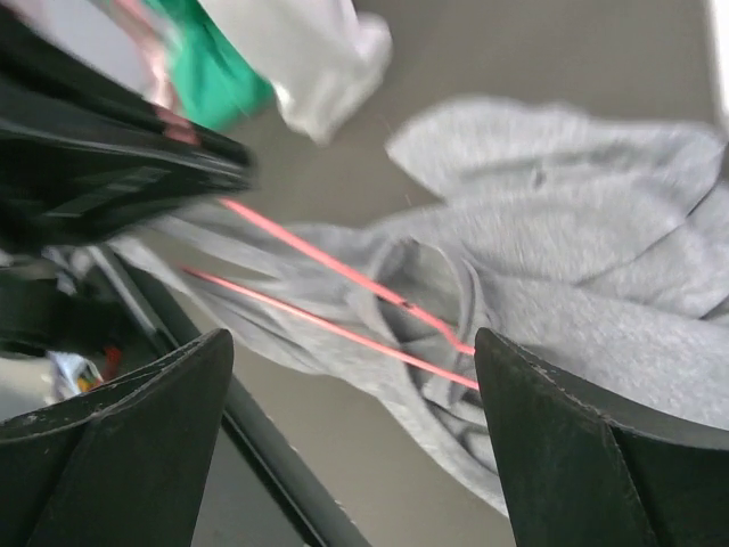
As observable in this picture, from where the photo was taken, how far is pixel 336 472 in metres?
0.352

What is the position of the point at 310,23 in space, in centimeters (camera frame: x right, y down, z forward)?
(-4.2, -19.6, 34.2)

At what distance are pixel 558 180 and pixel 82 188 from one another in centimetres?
26.7

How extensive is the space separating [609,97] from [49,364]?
65.6 centimetres

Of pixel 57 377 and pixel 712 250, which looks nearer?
pixel 712 250

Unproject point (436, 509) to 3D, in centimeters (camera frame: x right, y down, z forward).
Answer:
(5.1, 16.4, 31.3)

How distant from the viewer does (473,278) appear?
305mm

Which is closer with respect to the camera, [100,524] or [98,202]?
[100,524]

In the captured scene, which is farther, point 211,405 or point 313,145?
point 313,145

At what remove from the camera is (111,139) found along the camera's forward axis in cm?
16.1

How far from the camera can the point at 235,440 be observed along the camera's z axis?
0.401 m

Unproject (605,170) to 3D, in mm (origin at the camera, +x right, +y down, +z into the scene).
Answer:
(153, -68, 281)

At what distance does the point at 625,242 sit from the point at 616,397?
20.2 centimetres

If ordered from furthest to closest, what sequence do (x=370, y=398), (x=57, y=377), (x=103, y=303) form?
(x=57, y=377)
(x=103, y=303)
(x=370, y=398)

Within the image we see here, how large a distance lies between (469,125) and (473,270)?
4.54 inches

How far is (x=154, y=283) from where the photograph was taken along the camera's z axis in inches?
19.89

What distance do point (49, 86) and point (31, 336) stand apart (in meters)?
0.323

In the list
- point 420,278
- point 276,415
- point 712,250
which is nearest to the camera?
point 712,250

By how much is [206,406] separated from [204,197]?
0.109m

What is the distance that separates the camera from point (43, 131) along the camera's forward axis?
0.148m

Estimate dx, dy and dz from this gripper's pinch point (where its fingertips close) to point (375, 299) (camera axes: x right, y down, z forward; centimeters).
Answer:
(1.2, -0.5, 17.1)

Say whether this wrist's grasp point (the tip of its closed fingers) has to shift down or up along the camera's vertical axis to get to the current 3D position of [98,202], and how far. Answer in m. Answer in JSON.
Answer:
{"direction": "up", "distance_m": 0.052}

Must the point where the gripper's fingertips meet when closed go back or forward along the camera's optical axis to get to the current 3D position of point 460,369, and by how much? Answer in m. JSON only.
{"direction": "forward", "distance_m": 0.148}

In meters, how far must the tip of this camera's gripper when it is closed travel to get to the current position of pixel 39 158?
0.129

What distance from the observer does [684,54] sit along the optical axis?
0.320 m

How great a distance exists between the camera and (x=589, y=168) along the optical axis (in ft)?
0.938

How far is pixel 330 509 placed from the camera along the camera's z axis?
1.153ft
